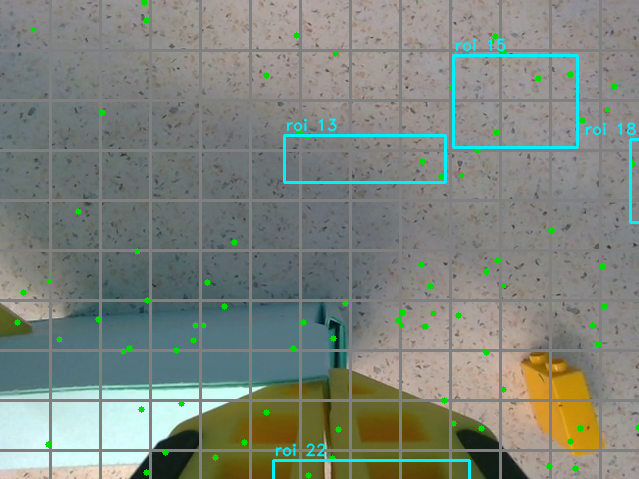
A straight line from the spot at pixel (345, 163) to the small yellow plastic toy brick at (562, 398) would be sixteen centimetres long.
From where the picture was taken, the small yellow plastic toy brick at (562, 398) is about eighteen centimetres away.
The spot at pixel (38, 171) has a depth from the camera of twenty-three centimetres.
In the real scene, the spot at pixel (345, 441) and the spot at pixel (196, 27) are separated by twenty-five centimetres, point to point.
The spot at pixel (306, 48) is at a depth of twenty-three centimetres.
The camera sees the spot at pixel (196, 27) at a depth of twenty-three centimetres.
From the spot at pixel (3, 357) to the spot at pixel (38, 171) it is fifteen centimetres.
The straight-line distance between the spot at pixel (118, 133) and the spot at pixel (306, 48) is twelve centimetres.
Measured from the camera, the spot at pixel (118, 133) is twenty-three centimetres away.
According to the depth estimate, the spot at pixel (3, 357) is twelve centimetres from the camera.
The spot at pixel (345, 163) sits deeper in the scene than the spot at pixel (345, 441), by sixteen centimetres.
